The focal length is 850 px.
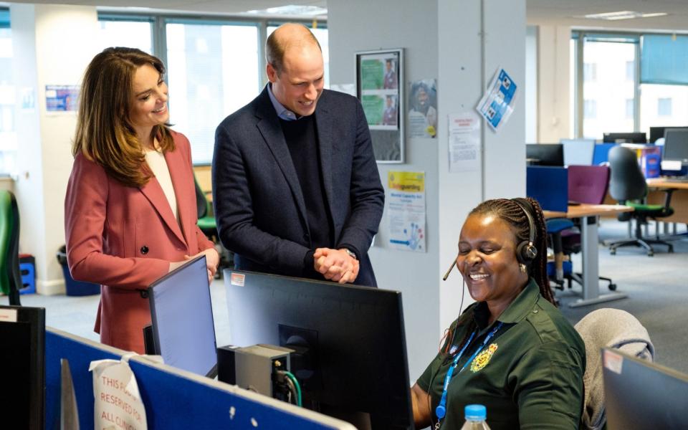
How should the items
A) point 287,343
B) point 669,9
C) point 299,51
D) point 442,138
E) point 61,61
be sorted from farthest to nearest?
point 669,9 → point 61,61 → point 442,138 → point 299,51 → point 287,343

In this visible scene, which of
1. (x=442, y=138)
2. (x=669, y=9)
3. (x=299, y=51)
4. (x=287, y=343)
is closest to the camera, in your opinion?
(x=287, y=343)

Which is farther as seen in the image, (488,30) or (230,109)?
(230,109)

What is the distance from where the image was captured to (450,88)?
411 cm

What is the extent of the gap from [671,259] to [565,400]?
23.7 feet

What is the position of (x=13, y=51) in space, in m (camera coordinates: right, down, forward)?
(-2.81, -1.39, 7.19)

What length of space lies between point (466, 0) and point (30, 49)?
4269 millimetres

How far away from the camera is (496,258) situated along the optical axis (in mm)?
1804

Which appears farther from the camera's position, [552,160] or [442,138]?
[552,160]

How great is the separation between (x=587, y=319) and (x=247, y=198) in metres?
0.96

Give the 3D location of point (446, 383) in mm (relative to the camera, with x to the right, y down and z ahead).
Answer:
(219, 361, 1811)

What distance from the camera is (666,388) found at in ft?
3.30

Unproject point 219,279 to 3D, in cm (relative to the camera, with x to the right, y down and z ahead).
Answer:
(-114, 59, 778)

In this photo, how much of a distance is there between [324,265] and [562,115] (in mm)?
9464

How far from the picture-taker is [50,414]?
154 centimetres

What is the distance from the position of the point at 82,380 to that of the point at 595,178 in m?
5.88

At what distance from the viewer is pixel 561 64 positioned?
10.9m

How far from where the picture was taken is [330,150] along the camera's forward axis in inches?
94.7

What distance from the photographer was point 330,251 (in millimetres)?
2193

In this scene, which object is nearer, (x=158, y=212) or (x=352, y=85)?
(x=158, y=212)

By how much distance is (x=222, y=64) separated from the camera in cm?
922

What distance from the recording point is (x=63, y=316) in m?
6.33

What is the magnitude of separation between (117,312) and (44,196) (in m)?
5.27
